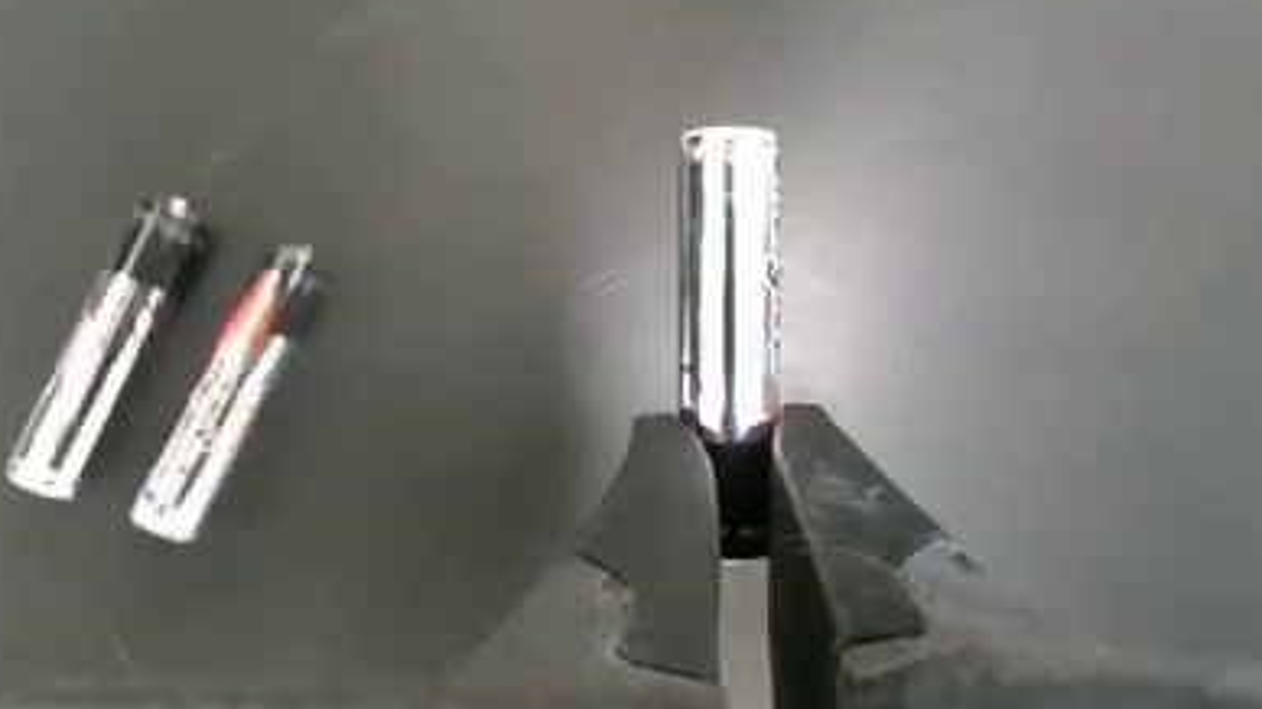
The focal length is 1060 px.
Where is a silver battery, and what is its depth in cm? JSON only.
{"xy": [723, 154], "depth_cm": 10.1}
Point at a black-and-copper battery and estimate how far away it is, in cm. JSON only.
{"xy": [144, 278], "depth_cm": 15.1}
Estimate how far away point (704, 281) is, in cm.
9.9
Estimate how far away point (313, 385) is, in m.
0.162
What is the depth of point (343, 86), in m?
0.167
